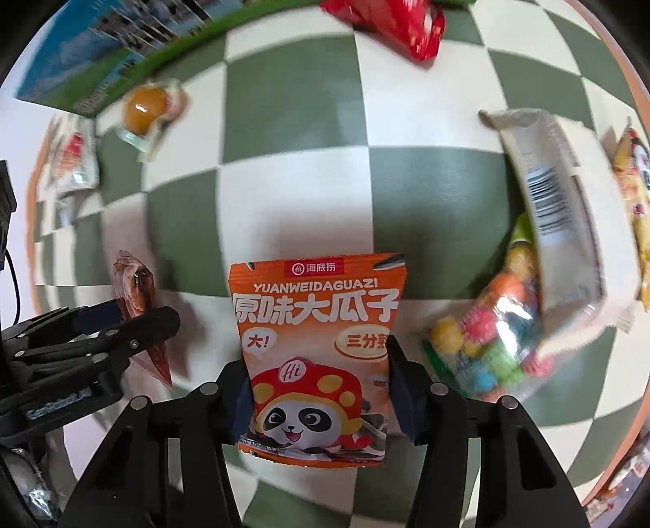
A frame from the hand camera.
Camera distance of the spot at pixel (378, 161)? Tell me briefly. 4.0 inches or so.
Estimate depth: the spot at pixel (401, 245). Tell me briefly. 4.2 inches or so.
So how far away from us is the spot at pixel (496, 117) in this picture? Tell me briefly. It's about 3.2 inches away.
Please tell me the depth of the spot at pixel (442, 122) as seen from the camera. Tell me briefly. Close to 3.6 inches.
